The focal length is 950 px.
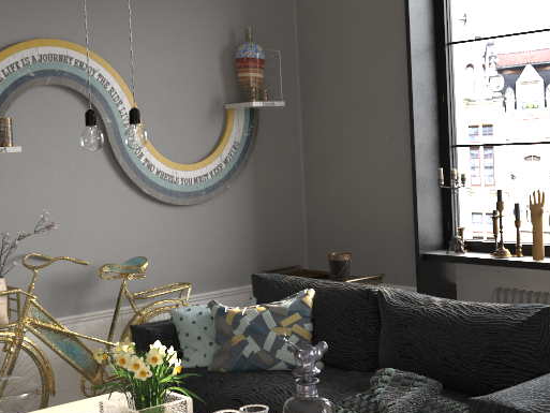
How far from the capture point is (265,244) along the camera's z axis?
19.6 feet

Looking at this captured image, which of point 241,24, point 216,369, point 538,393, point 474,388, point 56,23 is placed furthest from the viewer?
point 241,24

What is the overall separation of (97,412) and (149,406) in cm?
57

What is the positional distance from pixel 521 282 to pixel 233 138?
6.12 feet

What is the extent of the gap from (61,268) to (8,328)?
43 cm

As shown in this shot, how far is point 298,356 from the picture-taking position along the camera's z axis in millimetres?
2677

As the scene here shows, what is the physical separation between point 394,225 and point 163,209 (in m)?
1.35

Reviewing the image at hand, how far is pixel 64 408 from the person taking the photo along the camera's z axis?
3573mm

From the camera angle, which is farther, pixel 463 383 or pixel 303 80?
pixel 303 80

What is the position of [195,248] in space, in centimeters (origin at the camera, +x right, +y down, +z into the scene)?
(-47, 25, 561)

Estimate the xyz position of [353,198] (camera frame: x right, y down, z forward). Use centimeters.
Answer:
(48, -5, 584)

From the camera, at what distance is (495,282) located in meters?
5.44

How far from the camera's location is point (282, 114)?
6041 mm

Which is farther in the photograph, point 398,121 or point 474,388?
point 398,121

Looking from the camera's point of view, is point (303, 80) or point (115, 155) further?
point (303, 80)

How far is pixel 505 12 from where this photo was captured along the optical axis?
41.2 meters

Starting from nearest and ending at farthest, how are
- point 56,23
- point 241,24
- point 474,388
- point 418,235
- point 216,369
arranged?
point 474,388 → point 216,369 → point 56,23 → point 418,235 → point 241,24

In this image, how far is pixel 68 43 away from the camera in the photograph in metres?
4.98

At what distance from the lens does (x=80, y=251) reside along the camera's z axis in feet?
16.8

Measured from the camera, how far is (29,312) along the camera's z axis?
4701mm

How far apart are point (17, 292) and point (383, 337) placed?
1765 millimetres

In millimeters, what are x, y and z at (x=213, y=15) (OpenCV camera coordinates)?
(-368, -1147, 5662)

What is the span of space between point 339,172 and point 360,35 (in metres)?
0.85
